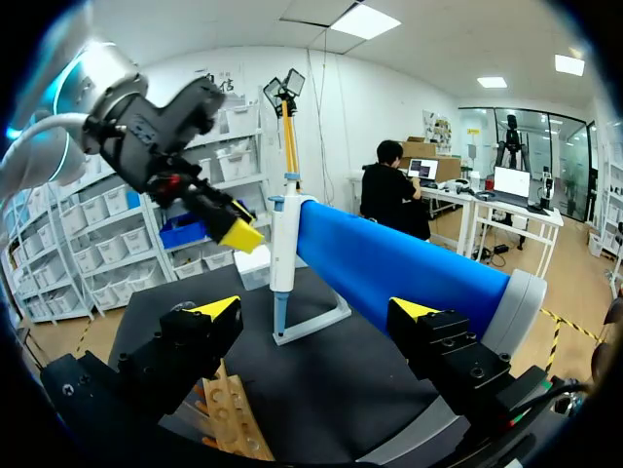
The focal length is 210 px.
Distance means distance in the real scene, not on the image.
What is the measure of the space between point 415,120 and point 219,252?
12.467 feet

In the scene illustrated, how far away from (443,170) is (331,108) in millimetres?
1871

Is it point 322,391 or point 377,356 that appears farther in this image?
point 377,356

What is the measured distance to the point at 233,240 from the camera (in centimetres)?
14.0

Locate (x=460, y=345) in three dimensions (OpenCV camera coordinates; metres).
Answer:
(0.055, 0.045, 0.054)

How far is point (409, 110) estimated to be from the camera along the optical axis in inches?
118.42

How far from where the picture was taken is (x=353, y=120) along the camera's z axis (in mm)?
2580

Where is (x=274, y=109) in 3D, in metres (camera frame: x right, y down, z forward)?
(-0.424, -1.229, 1.866)

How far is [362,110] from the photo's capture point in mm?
2604

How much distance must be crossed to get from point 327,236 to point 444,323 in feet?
0.444

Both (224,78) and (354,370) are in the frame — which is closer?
(354,370)

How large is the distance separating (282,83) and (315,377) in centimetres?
176.7

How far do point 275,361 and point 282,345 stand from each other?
39mm

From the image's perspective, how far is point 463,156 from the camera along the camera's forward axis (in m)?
4.125

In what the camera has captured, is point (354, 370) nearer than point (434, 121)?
Yes

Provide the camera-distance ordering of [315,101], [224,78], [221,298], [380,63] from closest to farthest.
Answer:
1. [221,298]
2. [224,78]
3. [315,101]
4. [380,63]

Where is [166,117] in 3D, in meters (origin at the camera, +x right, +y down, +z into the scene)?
(-0.114, -0.085, 0.110)

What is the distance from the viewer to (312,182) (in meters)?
2.517

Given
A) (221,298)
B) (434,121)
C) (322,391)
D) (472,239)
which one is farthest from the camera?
(434,121)

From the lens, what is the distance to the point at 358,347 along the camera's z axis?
12.47 inches

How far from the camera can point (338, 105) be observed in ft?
7.936

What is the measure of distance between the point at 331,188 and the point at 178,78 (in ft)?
7.921

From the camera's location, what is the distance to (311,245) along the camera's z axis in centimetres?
21.7
